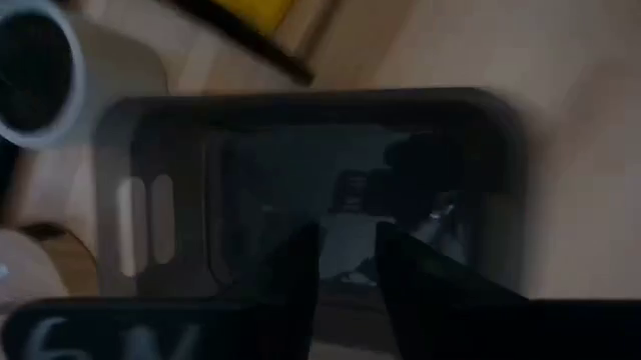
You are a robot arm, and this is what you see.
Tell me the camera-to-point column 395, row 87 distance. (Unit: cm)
Along the camera's viewing axis, point column 395, row 87 is 22.6 cm out.
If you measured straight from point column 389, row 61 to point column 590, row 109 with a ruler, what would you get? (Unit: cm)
As the crow flies, point column 389, row 61 to point column 590, row 109 is 13.0 cm.
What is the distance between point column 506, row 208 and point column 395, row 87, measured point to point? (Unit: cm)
Point column 506, row 208 and point column 395, row 87 sit about 10.9 cm from each other.
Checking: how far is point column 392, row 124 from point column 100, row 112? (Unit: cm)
distance from point column 392, row 124 to point column 100, row 112 is roughly 19.9 cm
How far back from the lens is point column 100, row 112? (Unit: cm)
Point column 100, row 112 is at a depth of 22.0 cm.
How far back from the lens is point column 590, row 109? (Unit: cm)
The distance from the camera to point column 590, row 109 is 20.0 cm.
